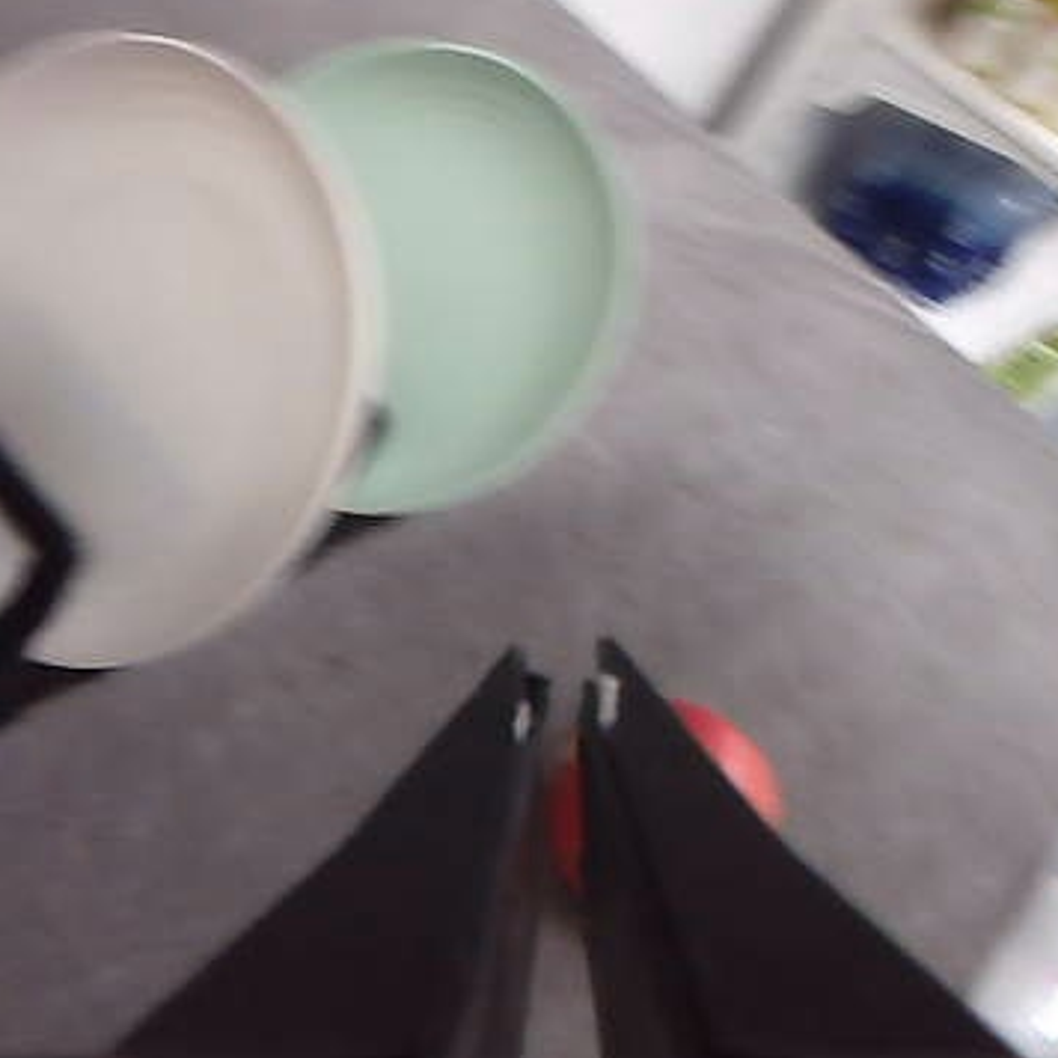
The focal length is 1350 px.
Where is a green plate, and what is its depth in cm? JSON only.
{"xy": [491, 194], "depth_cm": 58.8}
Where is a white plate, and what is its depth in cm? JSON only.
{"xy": [147, 254], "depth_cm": 47.2}
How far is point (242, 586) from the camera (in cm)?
42.5
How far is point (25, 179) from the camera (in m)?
0.481
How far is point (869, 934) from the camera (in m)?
0.081
